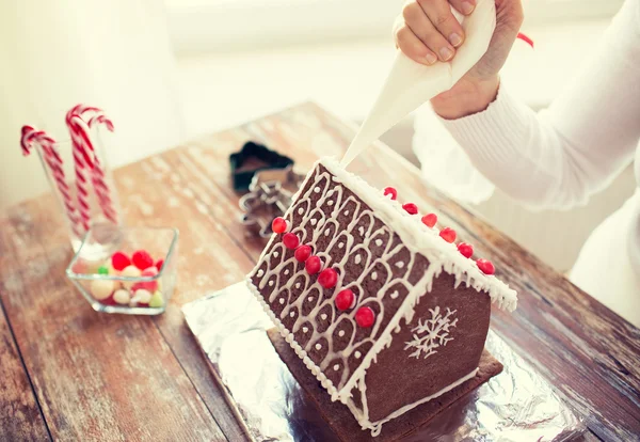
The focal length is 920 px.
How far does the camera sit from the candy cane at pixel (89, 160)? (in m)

1.007 m

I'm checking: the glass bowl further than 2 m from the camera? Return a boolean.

false

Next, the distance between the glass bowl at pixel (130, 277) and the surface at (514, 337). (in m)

0.398 m

